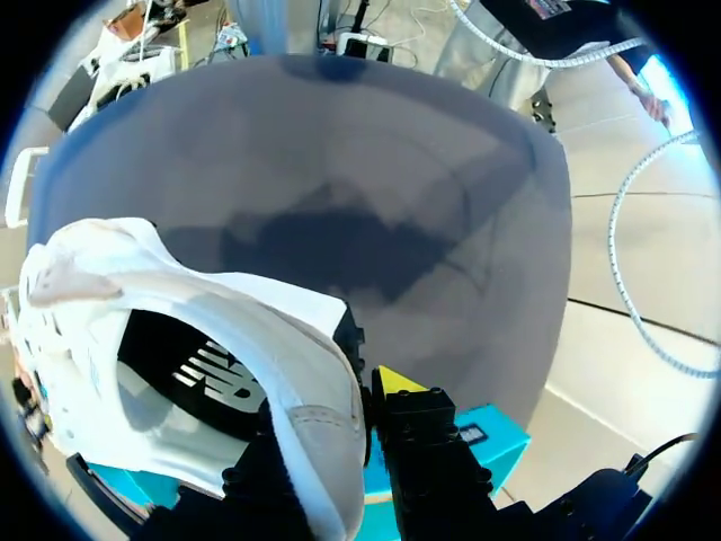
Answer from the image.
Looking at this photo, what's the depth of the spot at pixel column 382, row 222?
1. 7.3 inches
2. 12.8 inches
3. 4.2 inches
2
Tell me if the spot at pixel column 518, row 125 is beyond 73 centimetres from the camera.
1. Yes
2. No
2
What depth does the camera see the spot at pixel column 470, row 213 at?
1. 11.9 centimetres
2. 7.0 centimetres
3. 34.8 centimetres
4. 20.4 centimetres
3
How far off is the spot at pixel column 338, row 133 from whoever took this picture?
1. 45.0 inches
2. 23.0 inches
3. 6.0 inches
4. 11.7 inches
4
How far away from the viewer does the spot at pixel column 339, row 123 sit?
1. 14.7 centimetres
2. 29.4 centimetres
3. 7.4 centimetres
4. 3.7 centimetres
2
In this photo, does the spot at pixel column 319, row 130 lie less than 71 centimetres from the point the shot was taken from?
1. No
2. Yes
2
